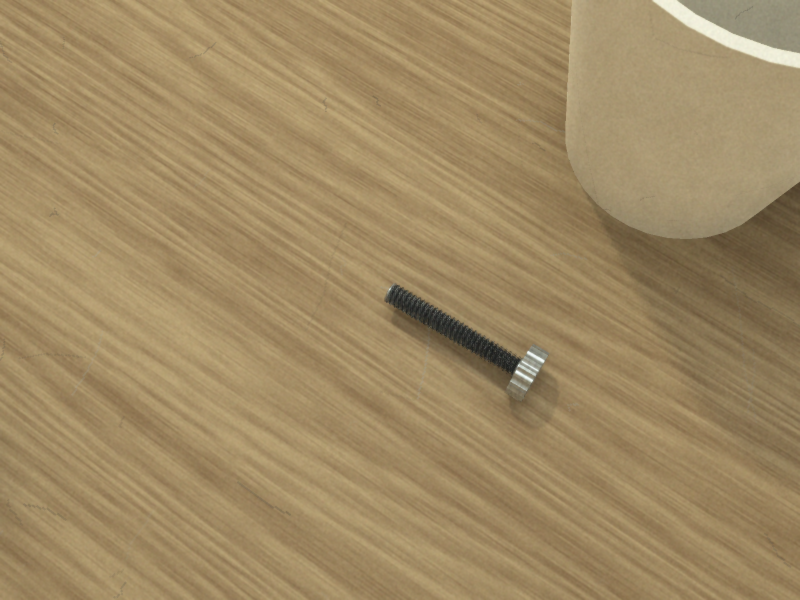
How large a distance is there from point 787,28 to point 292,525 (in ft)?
0.602

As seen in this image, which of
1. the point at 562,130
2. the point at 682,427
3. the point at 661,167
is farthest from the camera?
the point at 562,130

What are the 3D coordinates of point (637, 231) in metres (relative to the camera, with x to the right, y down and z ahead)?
(0.066, -0.019, 0.254)

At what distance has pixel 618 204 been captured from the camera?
246 mm

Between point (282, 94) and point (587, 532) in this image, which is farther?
point (282, 94)

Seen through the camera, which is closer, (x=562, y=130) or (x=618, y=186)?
(x=618, y=186)

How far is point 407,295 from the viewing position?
23.8cm

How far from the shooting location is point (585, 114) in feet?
0.739

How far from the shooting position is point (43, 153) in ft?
0.864

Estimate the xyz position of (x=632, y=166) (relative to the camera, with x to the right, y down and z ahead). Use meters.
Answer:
(0.056, -0.032, 0.222)

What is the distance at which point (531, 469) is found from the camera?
0.231 m

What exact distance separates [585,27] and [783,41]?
83 mm

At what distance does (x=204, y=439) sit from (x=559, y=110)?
13.6 cm

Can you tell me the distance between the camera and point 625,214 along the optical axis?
249mm

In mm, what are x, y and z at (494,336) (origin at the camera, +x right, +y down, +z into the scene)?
(25, 10, 244)

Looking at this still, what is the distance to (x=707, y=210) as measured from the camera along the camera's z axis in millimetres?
230

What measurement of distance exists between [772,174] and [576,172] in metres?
0.063

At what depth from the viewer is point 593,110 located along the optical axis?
218 mm

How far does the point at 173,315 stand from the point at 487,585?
107 mm

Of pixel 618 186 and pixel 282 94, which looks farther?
pixel 282 94

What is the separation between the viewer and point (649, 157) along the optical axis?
0.696 ft

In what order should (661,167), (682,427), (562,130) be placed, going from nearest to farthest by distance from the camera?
(661,167), (682,427), (562,130)
